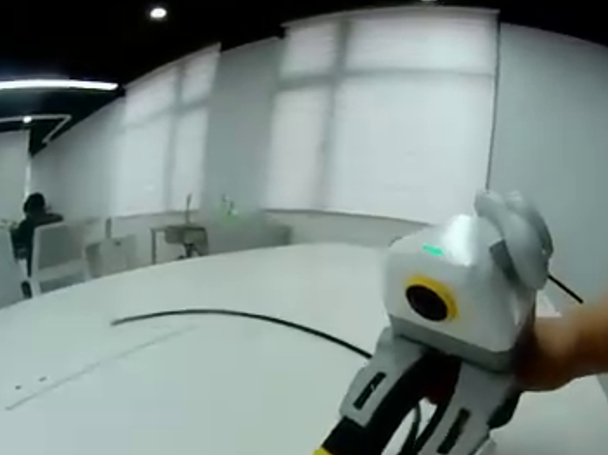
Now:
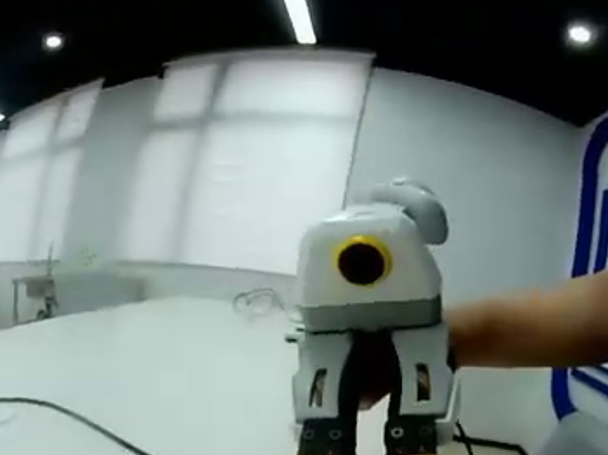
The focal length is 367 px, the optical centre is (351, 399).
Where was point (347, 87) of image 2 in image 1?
[477, 42]
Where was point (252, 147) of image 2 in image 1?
[388, 102]
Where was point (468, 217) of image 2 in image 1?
[606, 182]
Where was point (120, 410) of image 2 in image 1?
[302, 329]
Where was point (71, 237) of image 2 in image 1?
[208, 189]
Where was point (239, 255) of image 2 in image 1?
[386, 205]
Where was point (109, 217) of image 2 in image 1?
[247, 169]
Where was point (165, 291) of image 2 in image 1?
[311, 237]
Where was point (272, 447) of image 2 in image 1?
hidden
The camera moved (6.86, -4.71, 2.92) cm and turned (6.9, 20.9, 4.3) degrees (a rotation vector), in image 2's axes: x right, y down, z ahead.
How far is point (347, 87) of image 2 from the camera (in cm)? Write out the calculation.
In image 1: (477, 42)
Lens distortion: too large to triangulate
Estimated depth ≈ 187.6 cm
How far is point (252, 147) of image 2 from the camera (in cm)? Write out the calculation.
In image 1: (388, 102)
Lens distortion: too large to triangulate
Estimated depth ≈ 205.7 cm
